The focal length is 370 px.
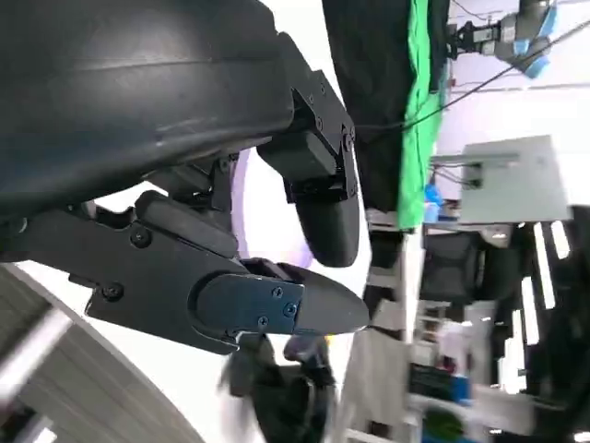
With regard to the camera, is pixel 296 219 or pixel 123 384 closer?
pixel 296 219

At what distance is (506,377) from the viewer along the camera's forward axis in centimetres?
465.0

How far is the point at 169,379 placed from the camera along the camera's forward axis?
27.2cm

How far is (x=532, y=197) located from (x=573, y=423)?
422.8 cm

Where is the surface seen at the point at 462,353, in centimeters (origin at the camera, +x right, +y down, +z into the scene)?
(219.6, 176.6, 487.5)

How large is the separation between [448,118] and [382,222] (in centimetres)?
137.4

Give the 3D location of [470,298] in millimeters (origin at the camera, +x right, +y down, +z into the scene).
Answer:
(1065, 474, 2254)

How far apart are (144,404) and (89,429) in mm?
206

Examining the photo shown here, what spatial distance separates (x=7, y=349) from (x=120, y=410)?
0.458 m

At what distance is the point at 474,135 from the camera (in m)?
2.210

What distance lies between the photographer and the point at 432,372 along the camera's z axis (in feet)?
16.626

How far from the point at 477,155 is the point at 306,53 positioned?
1.290 metres

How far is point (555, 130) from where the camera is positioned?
6.640ft

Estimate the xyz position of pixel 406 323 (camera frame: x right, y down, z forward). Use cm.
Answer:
(44.2, 42.0, 150.8)

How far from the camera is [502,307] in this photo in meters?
4.507

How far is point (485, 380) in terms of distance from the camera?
188.83 inches

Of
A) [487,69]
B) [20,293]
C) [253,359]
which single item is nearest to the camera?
[253,359]

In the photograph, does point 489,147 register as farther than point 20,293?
Yes

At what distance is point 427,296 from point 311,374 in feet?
7.330

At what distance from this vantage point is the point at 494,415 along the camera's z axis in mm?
4714

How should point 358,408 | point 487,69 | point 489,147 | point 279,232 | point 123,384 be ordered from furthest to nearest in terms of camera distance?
point 358,408 → point 487,69 → point 489,147 → point 123,384 → point 279,232

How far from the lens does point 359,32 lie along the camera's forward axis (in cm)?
78.1
